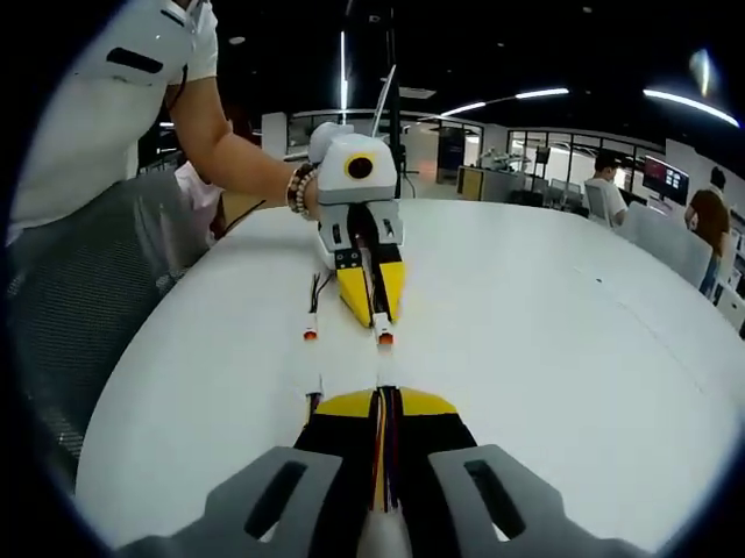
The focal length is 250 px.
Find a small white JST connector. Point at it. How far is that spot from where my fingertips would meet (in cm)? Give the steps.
Where the fingertips would meet: pixel (400, 384), depth: about 12.8 cm
Small white JST connector: pixel (381, 324), depth: about 17.8 cm
Forward = object depth - fingertip depth = 17.8 - 12.8 = 5.0 cm
Right of the fingertips: about -1.1 cm
Down from the fingertips: about -2.5 cm
Total distance = sqrt(forward^2 + right^2 + down^2) = sqrt(5.0^2 + (-1.1)^2 + (-2.5)^2) = 5.7 cm
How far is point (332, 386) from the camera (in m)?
0.138
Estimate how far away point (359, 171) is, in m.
0.204
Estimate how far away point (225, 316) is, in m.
0.192
